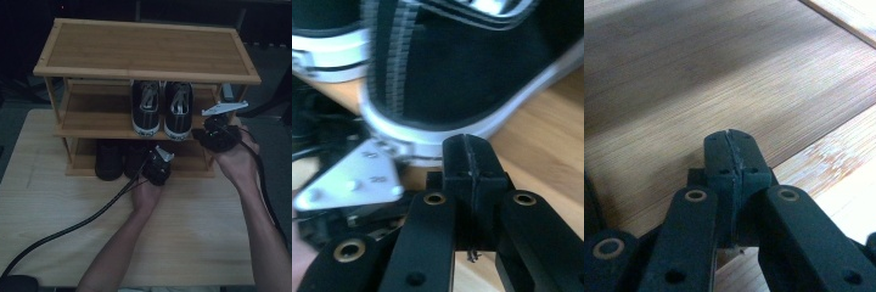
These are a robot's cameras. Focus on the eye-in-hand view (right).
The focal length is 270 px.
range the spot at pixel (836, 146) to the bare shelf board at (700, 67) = 0.085 m
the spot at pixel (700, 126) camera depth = 0.130 m
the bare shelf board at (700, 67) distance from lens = 0.153 m
